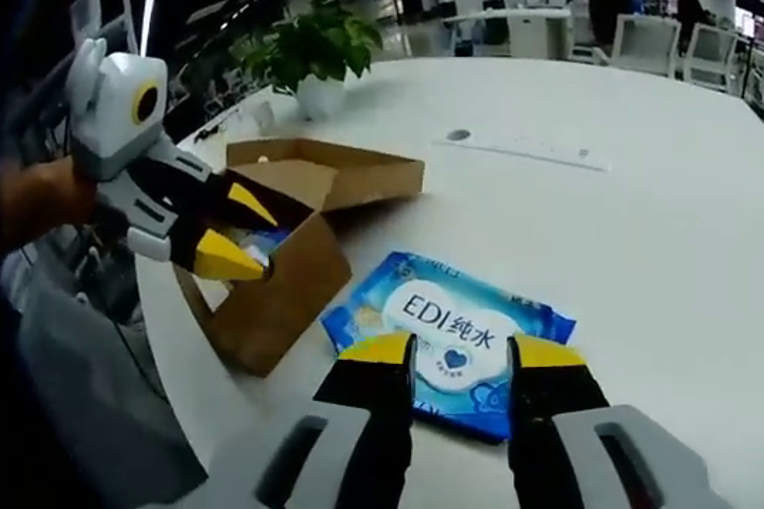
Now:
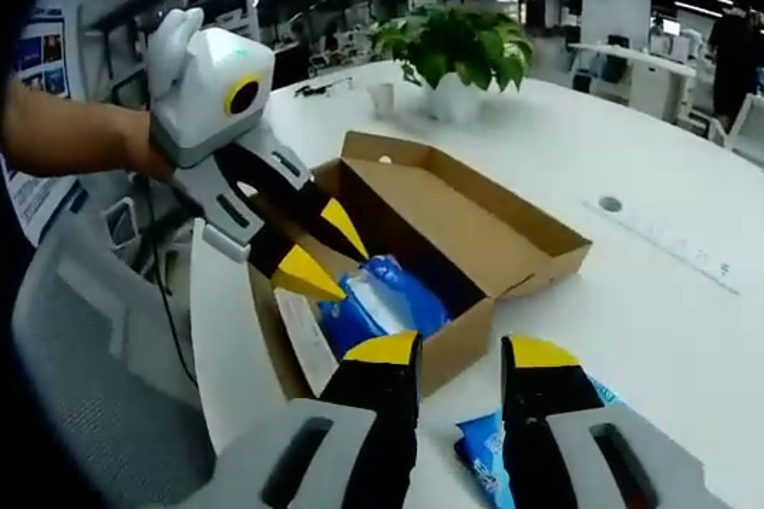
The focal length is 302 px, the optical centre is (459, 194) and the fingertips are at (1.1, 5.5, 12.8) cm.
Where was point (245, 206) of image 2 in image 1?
[160, 206]
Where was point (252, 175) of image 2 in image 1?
[162, 182]
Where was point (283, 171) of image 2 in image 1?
[188, 169]
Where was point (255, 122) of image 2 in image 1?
[158, 135]
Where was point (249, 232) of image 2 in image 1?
[166, 225]
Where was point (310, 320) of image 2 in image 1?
[227, 295]
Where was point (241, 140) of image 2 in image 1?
[148, 152]
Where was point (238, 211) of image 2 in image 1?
[154, 210]
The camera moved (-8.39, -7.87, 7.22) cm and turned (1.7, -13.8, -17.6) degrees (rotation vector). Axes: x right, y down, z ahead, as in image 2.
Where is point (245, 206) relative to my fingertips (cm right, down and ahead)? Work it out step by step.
Same point in image 1: (160, 206)
Lens distortion: too large to triangulate
Depth by eye ≈ 14.6 cm
Right of the camera ≈ -12.7 cm
Down from the camera ≈ 0.7 cm
From the fingertips = (right, down, depth) - fingertips = (-12.7, 0.7, 14.6) - (1.1, 5.5, 12.8) = (-13.8, -4.8, 1.8) cm
If I closed now, would that point be between the fingertips? no
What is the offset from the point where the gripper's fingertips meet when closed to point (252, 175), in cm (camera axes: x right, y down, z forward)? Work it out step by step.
Same point in image 1: (162, 182)
Lens distortion: too large to triangulate
Depth by eye ≈ 17.0 cm
Right of the camera ≈ -14.1 cm
Down from the camera ≈ -1.3 cm
From the fingertips = (right, down, depth) - fingertips = (-14.1, -1.3, 17.0) - (1.1, 5.5, 12.8) = (-15.2, -6.8, 4.2) cm
If I closed now, would that point be between the fingertips? no
